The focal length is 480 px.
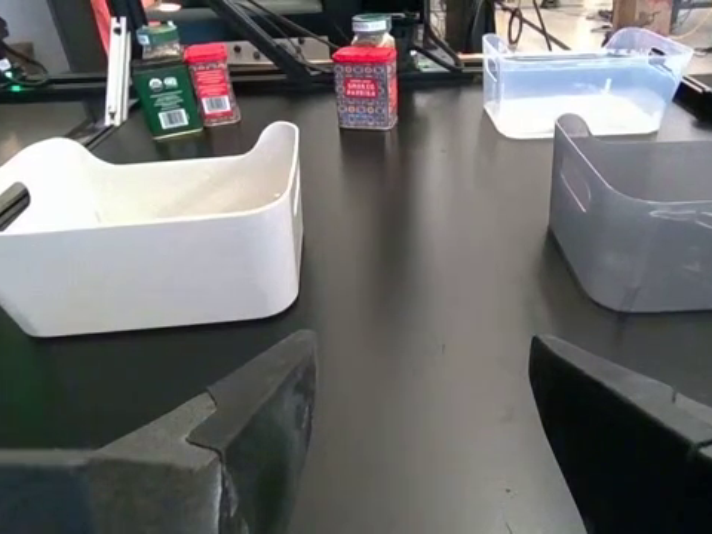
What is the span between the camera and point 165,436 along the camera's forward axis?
6.3 centimetres

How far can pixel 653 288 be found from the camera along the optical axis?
273mm

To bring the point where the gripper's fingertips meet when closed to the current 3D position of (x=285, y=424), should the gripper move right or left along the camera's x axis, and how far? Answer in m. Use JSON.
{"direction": "left", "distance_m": 0.029}

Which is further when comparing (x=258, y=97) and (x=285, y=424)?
(x=258, y=97)

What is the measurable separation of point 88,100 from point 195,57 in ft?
0.875

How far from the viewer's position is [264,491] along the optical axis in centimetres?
7.5

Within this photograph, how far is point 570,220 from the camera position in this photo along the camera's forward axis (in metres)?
0.321

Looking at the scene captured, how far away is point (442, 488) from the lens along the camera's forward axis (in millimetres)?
208

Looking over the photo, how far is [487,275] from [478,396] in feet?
0.350

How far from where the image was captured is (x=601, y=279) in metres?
0.286

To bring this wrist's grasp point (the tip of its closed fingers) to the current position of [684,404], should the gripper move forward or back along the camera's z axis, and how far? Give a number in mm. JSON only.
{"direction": "back", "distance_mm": 42}

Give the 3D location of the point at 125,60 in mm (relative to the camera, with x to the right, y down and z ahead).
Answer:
(-301, -270, 645)

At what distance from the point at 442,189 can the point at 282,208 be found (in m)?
0.213

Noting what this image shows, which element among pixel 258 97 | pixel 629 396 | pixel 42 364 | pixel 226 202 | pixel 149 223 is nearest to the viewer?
pixel 629 396

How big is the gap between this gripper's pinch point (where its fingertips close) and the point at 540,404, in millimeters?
26

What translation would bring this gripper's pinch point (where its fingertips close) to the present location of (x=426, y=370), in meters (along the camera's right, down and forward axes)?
(0.023, 0.038, 0.157)

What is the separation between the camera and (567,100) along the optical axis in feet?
1.643

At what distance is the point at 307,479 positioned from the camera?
21.7 centimetres

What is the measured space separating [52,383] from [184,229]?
12.0 cm

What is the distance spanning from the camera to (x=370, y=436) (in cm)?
23.3

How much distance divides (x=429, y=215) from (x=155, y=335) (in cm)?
22.5

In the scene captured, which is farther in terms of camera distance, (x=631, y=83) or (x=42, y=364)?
(x=631, y=83)

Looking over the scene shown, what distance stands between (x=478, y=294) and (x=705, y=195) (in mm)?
213

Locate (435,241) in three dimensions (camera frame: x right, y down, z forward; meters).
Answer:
(0.061, -0.020, 0.369)

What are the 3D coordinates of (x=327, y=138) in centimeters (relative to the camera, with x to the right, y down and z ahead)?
(-3.2, -14.5, 55.0)

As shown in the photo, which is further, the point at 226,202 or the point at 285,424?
the point at 226,202

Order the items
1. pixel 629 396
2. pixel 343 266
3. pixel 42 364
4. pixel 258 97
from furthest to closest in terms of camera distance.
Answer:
pixel 258 97, pixel 343 266, pixel 42 364, pixel 629 396
